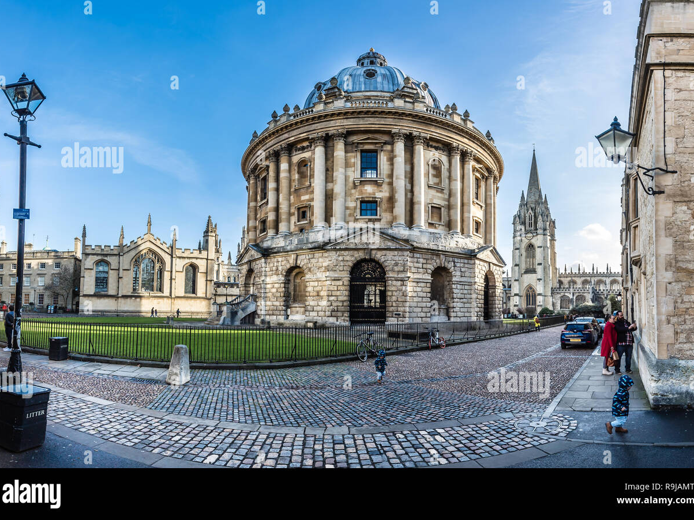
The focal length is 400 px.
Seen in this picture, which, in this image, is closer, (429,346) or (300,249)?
(429,346)

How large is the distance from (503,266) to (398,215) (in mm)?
12505

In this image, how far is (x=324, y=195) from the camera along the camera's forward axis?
28.3 m

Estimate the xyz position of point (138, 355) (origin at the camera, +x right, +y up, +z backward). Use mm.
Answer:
(-6936, -3166, -13397)

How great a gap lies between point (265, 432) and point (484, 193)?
32.4 m

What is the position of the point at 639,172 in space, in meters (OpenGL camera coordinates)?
(6.78, 2.03, -9.28)

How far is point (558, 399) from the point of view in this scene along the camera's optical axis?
27.1 feet

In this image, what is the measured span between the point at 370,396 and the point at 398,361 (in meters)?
5.68

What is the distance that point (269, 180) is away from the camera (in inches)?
1248

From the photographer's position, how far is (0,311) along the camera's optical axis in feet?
118

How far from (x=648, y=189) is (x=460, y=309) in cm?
2050

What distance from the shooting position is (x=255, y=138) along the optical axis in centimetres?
3468

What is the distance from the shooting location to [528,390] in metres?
9.30

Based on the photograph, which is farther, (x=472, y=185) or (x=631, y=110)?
(x=472, y=185)

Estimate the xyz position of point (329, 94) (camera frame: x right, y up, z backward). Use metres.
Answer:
(-1.36, 12.70, -30.84)

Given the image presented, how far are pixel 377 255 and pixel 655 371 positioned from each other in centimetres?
1895

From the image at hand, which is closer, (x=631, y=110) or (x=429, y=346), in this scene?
(x=631, y=110)

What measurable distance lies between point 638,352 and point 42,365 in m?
17.3

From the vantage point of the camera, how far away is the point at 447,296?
92.0 feet

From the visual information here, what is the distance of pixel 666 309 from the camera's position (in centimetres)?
767

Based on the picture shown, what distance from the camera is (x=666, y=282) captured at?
770 cm
